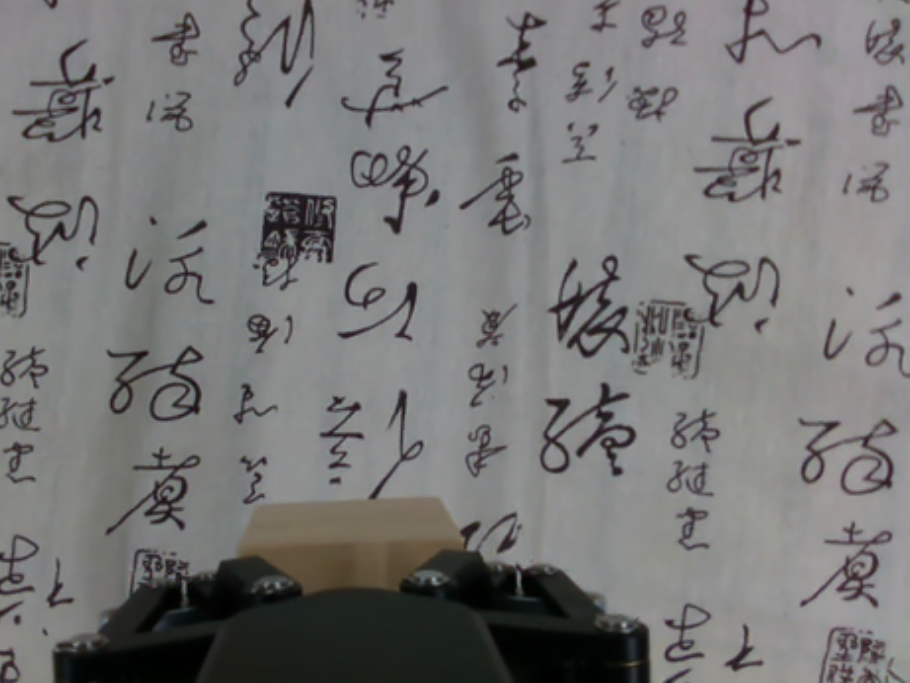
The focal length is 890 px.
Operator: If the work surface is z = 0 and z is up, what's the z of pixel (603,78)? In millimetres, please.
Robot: 0 millimetres
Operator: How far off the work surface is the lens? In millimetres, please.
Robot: 377 millimetres
